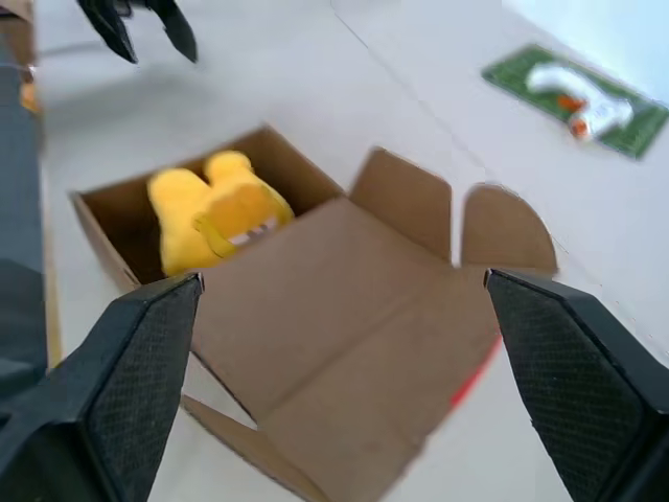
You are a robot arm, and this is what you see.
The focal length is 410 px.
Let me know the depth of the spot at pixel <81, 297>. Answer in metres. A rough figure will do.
Close to 0.29 metres.
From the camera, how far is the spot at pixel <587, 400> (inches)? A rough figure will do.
Maybe 3 inches.
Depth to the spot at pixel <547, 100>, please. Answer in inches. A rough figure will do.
That's 23 inches.
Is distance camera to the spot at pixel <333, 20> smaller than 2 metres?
Yes
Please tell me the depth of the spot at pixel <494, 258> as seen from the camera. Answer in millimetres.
Close to 251 millimetres.
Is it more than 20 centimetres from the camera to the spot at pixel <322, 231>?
Yes
